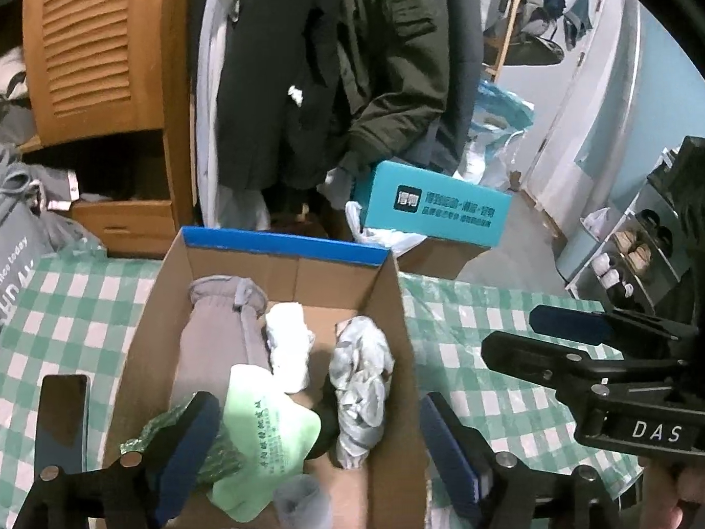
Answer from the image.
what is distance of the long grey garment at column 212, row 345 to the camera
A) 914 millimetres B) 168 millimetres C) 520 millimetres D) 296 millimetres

D) 296 millimetres

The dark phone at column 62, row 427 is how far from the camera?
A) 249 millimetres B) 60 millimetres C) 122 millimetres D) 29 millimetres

A) 249 millimetres

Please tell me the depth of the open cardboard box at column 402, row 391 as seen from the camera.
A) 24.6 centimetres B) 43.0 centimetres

A) 24.6 centimetres

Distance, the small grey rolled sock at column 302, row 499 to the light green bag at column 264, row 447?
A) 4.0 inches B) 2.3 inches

B) 2.3 inches

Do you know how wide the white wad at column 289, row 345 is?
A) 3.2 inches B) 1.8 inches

B) 1.8 inches

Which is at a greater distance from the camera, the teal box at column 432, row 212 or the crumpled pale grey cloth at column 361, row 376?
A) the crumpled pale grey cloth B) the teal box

B) the teal box

